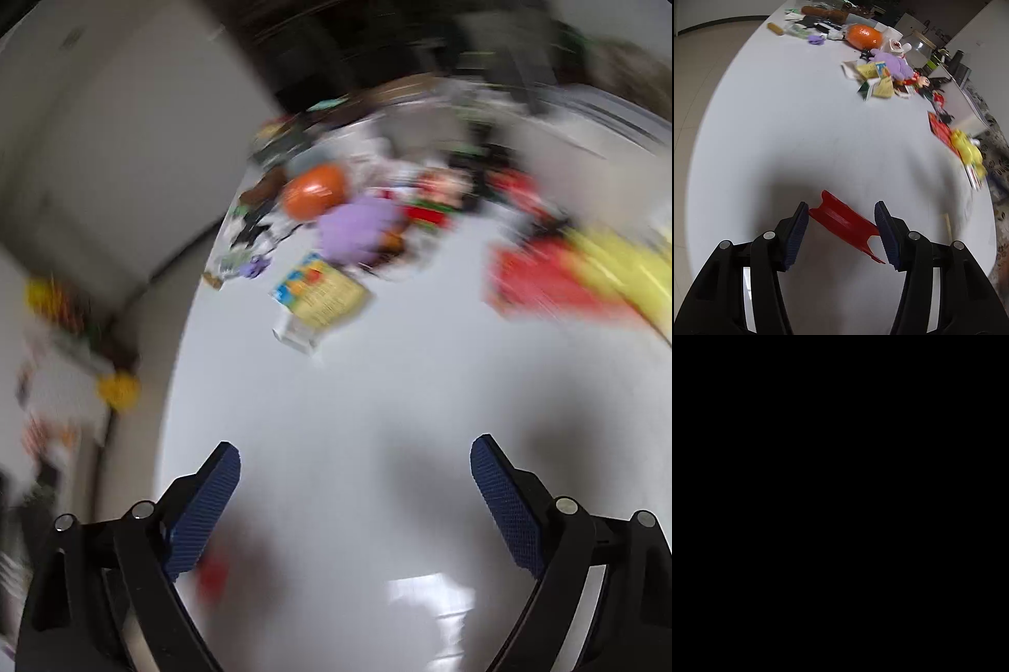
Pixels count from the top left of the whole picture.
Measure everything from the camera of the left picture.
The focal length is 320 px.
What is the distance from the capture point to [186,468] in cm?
30.7

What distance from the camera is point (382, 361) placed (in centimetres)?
26.9

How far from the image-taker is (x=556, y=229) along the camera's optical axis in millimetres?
231

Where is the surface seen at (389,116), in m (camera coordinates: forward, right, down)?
(0.366, 0.069, -0.312)

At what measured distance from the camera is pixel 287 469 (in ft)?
0.82

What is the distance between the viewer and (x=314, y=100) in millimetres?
2573

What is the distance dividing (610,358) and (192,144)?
129.46 inches

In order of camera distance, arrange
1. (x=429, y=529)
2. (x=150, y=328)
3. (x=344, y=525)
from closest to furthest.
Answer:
(x=429, y=529) → (x=344, y=525) → (x=150, y=328)

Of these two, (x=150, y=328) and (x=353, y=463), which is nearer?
(x=353, y=463)

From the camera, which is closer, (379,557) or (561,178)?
(379,557)

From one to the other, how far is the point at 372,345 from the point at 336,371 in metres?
0.04

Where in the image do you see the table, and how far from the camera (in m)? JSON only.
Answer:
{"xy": [378, 387], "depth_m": 0.257}

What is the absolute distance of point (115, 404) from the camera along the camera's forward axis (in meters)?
2.01

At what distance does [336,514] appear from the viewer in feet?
0.69

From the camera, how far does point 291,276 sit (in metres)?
0.32

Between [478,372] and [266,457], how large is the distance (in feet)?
0.64

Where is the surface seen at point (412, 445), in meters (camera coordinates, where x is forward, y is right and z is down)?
(0.215, 0.055, 0.079)

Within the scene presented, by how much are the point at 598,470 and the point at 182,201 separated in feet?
11.59
